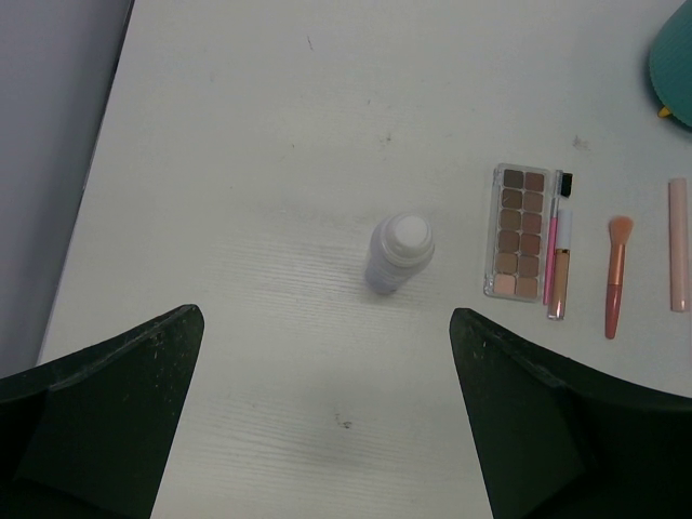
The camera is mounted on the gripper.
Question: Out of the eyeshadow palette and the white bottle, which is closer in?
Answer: Of the eyeshadow palette and the white bottle, the shallower in depth is the white bottle.

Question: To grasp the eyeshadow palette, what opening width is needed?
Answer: The eyeshadow palette has a width of 5.4 cm.

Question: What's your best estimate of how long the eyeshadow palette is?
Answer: End to end, the eyeshadow palette spans about 13.2 cm.

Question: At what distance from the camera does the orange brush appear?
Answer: The depth at the orange brush is 40.3 cm.

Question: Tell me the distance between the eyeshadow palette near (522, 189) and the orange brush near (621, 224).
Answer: Between the eyeshadow palette near (522, 189) and the orange brush near (621, 224), the distance is 9.9 cm.

